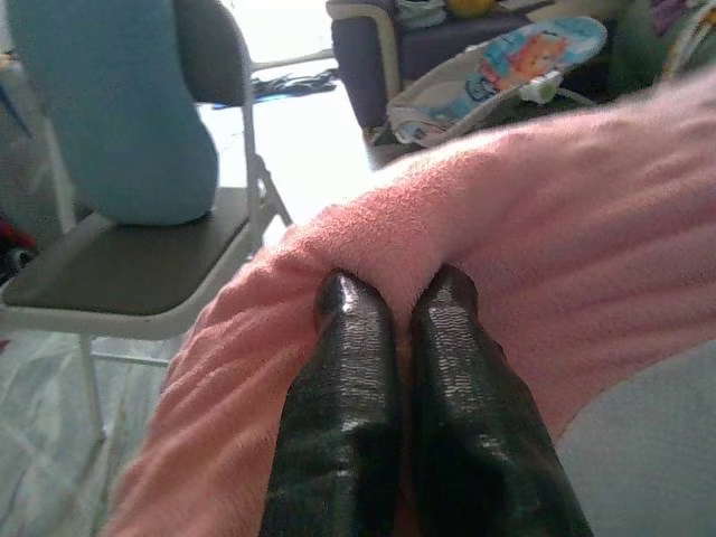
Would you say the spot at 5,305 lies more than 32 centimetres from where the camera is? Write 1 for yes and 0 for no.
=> 1
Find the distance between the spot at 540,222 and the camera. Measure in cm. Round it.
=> 11 centimetres.
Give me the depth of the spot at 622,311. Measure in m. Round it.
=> 0.10 metres.
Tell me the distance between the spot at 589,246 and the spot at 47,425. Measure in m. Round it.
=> 1.23 metres.
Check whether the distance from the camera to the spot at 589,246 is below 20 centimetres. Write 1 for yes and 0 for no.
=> 1
